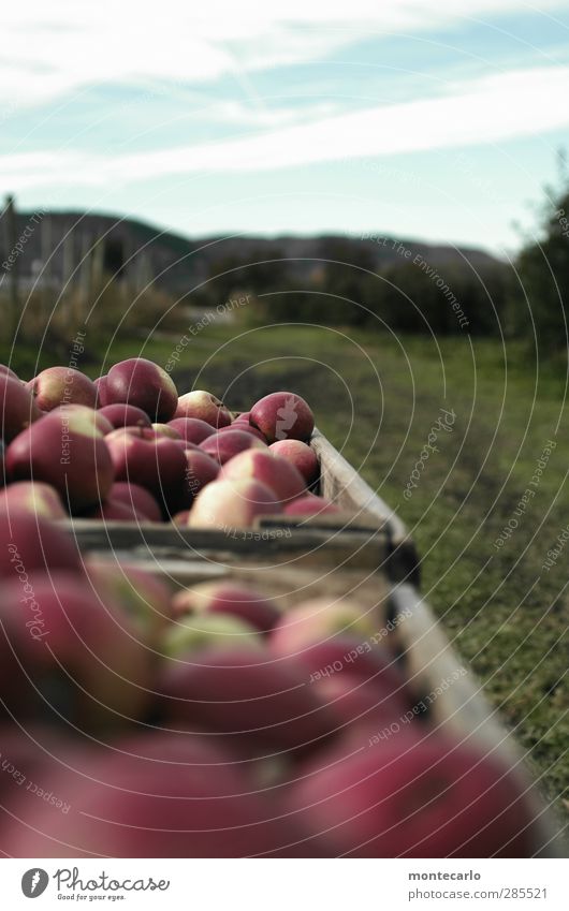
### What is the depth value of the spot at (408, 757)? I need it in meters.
The spot at (408, 757) sits about 0.473 meters away.

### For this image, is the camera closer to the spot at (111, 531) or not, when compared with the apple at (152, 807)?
Nope.

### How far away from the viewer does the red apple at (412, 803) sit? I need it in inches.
Somewhere near 18.3 inches.

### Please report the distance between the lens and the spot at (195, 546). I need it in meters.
I'd say 0.609 meters.

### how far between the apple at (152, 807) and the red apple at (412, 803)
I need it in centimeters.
Somewhere around 8.3 centimeters.

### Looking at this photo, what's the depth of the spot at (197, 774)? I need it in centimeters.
The spot at (197, 774) sits about 45.3 centimeters away.

